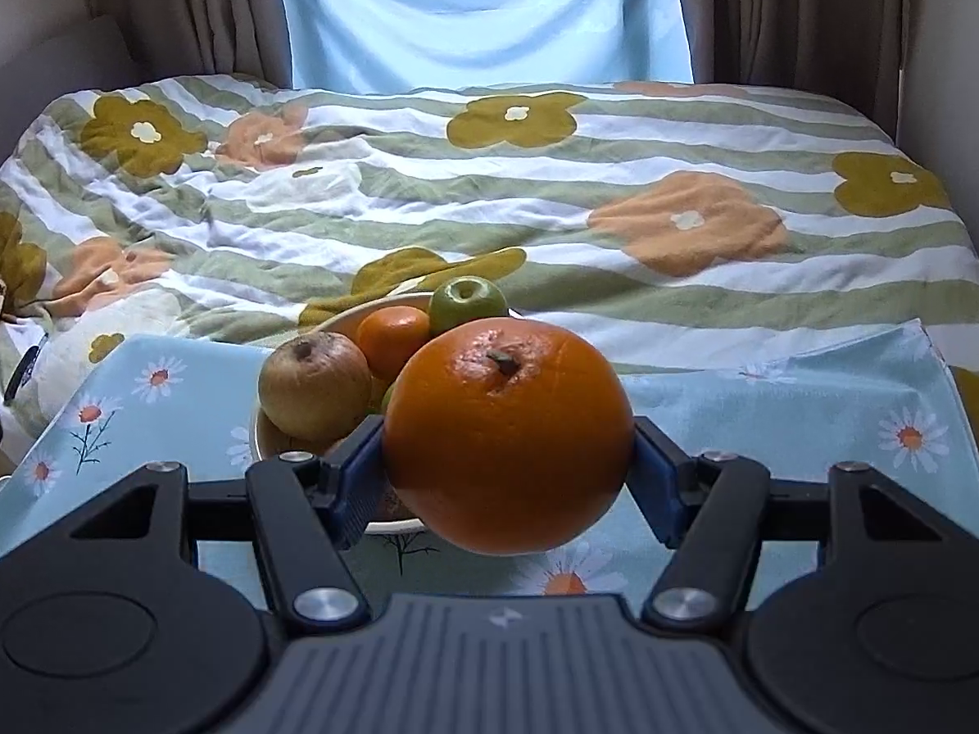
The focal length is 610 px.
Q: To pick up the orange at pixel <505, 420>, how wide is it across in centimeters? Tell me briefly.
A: Best guess: 5.1 cm.
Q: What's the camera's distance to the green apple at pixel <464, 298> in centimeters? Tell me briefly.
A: About 39.8 cm from the camera.
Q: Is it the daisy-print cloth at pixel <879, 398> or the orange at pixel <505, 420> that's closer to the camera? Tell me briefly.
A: The orange is closer.
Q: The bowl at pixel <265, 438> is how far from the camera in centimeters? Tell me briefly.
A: It's roughly 36.0 cm from the lens.
